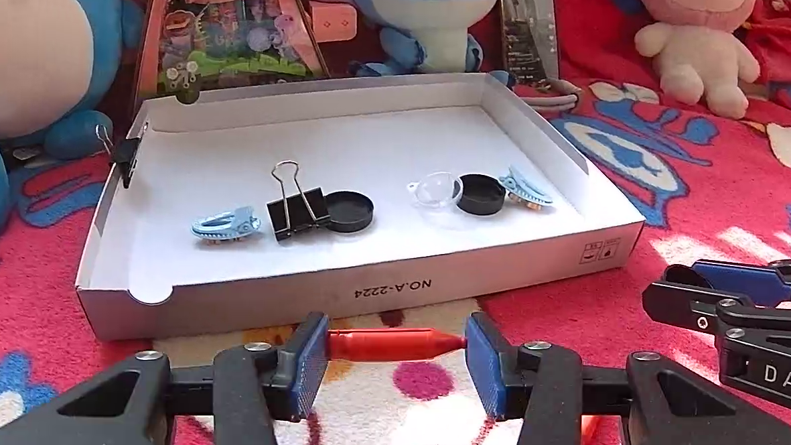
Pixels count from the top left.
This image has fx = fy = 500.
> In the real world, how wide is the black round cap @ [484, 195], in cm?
I'd estimate 2.8 cm.
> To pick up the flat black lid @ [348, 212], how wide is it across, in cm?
Approximately 2.7 cm.
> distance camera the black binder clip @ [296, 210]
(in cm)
Roughly 28.3 cm.
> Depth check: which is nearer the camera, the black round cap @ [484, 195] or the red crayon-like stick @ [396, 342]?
The red crayon-like stick is closer.
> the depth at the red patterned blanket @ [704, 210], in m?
It's about 0.345 m away.
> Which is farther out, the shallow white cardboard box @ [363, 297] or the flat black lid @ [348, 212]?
The flat black lid is the more distant one.
